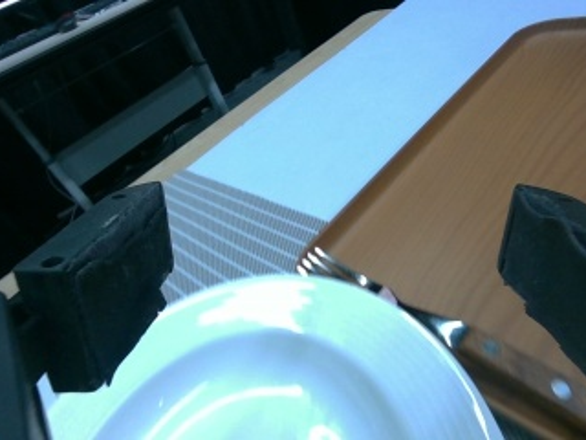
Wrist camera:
**Quick one: depth of pixel (134, 325)? Measure in centimetres. A rough figure will do.**
~8 centimeters

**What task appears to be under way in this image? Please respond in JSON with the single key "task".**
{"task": "handling tableware"}

**Range to the wooden-handled fork near (444, 325)? Measure in centimetres. A rough figure will do.**
~18 centimeters

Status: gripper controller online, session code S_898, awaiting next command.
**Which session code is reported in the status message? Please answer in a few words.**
Session code S_898

**The plate near (288, 365) vs pixel (132, 209), which is nearer the lens?**
Pixel (132, 209)

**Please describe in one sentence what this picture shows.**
The picture shows a pale, glossy plate and a fork beside a brown wood-grain surface with a raised edge, with dark gripper fingers visible at the left and right sides.

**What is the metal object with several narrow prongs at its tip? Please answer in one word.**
Fork

